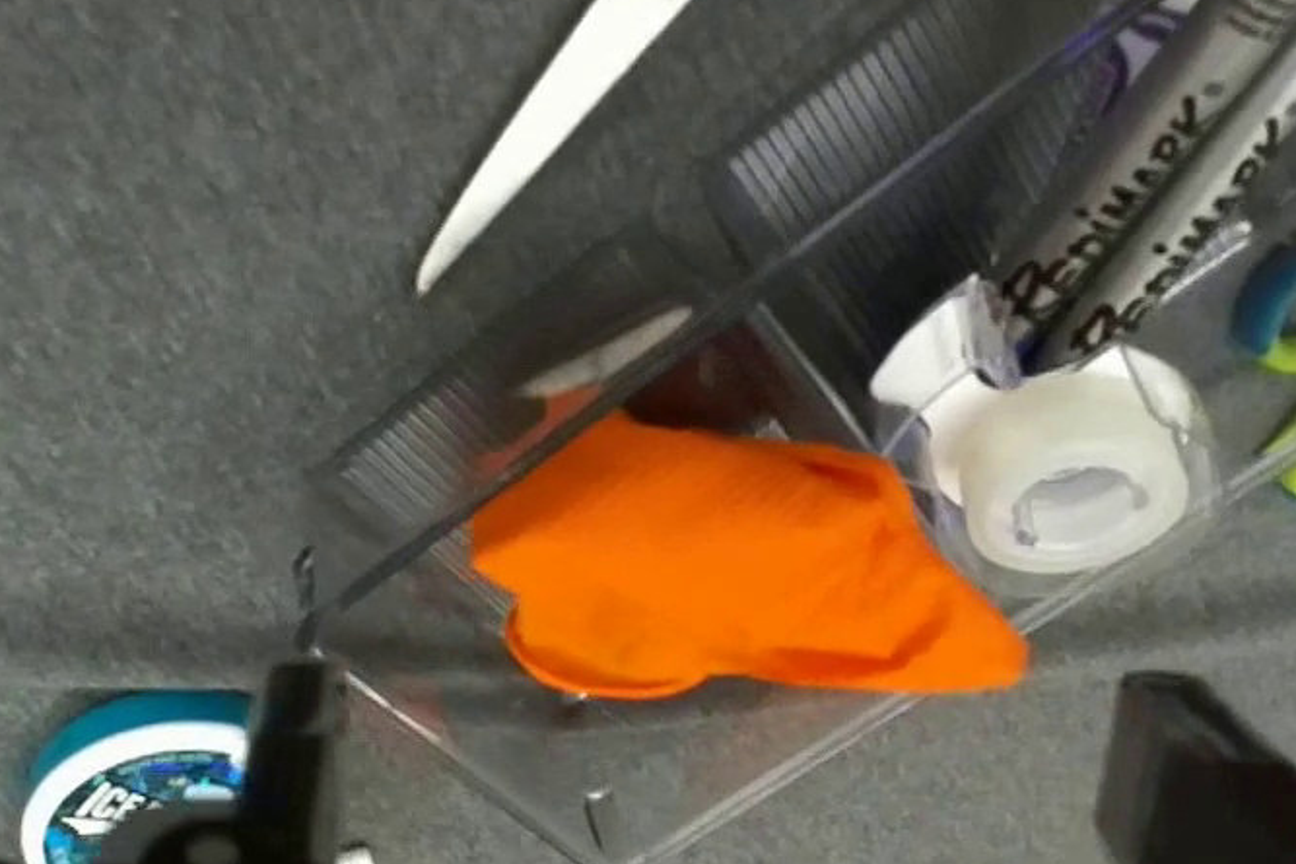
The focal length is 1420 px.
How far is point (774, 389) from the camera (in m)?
0.29
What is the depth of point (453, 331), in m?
0.32
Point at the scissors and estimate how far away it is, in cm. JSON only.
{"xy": [624, 30], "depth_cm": 27.7}
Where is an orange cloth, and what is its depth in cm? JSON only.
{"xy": [702, 554], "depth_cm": 27.1}
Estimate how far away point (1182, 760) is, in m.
0.14
